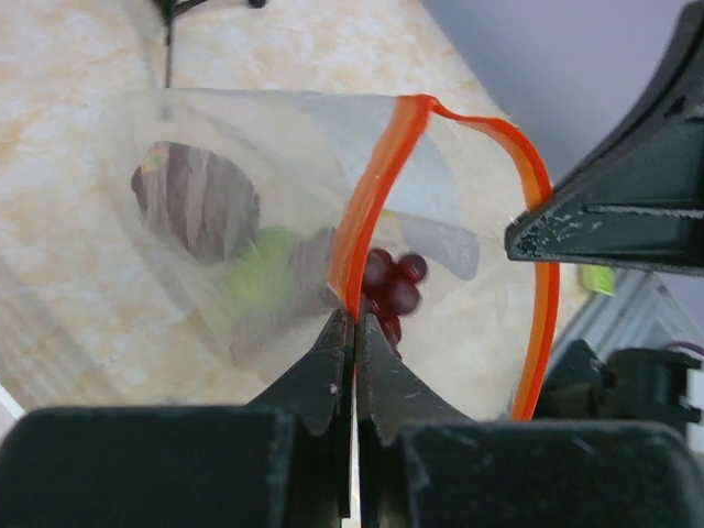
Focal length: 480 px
[request] Which has the lower depth value, the spot at pixel 699,103 or the spot at pixel 532,253? Use a full sentence.
[reply] In the depth comparison of the spot at pixel 699,103 and the spot at pixel 532,253, the closer one is the spot at pixel 699,103.
[request] delta depth the spot at pixel 540,98 vs the spot at pixel 106,199 in inches? Use a full sentence.
[reply] The difference in camera distance, the spot at pixel 540,98 minus the spot at pixel 106,199, is 11.0 inches.
[request] Tell me whether the spot at pixel 622,107 is closer to the camera than the spot at pixel 689,120.
[reply] no
[request] Give me the direct distance from the spot at pixel 532,253 to the spot at pixel 699,103. I need it in inches. Use a full sentence.
[reply] The spot at pixel 699,103 lies at a distance from the spot at pixel 532,253 of about 3.1 inches.
[request] how far is the spot at pixel 540,98 from the spot at pixel 689,120 in real life
I need it in inches. Use a full sentence.
[reply] Measured point to point, the spot at pixel 689,120 and the spot at pixel 540,98 are 21.3 inches apart.
[request] Find the real distance, not the image one, between the spot at pixel 106,199 and the spot at pixel 622,107. I need it in inches. Use a full sentence.
[reply] From the spot at pixel 106,199 to the spot at pixel 622,107 it is 23.7 inches.
[request] Camera distance of the spot at pixel 547,31 in inches? Use a full sentence.
[reply] The spot at pixel 547,31 has a depth from the camera of 24.0 inches.
